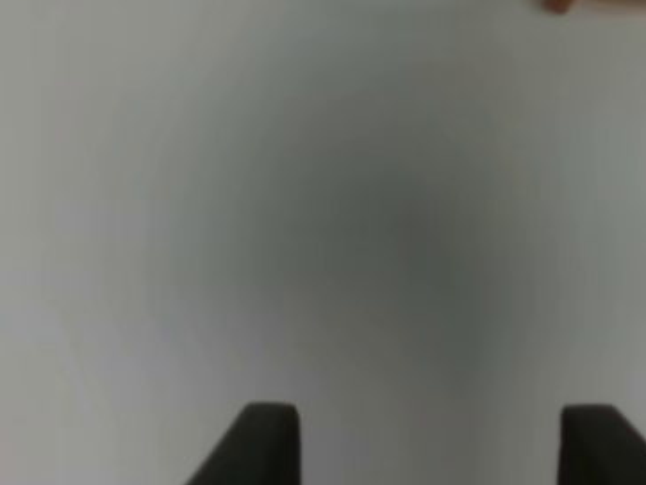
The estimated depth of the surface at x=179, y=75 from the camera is 0.415m.
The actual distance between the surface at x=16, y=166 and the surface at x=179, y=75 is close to 0.068m.
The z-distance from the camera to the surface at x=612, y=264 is 0.387m.
